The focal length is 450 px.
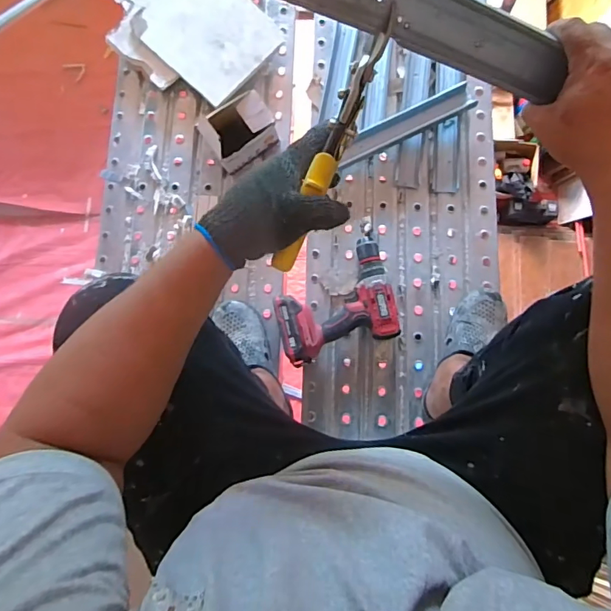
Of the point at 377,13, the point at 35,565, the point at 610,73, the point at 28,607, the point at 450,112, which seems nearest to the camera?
the point at 28,607

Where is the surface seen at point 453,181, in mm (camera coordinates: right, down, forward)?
(299, -250, 869)

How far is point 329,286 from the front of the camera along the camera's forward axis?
88.2cm

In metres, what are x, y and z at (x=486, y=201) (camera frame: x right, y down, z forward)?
(0.364, -0.210, 0.869)

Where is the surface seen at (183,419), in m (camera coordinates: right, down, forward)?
(-0.119, 0.111, 0.470)

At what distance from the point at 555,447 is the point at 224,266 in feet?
1.15

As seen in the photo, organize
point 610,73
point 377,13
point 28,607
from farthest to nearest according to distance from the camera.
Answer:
1. point 377,13
2. point 610,73
3. point 28,607

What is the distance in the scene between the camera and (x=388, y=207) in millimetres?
886

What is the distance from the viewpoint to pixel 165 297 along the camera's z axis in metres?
0.39

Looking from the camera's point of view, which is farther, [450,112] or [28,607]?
[450,112]

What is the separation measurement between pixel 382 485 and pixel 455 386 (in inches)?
14.20

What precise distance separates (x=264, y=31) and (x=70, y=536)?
92.0 centimetres

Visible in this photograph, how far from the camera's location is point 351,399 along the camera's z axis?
0.86 meters

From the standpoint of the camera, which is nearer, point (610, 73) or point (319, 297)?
point (610, 73)

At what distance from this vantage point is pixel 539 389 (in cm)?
42.9

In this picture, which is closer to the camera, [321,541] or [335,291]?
[321,541]

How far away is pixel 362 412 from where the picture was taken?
858mm

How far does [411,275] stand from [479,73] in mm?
514

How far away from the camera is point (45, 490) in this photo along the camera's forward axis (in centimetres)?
31.1

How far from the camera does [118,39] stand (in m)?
0.91

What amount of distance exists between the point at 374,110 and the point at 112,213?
22.72 inches

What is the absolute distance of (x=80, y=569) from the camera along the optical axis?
272 millimetres
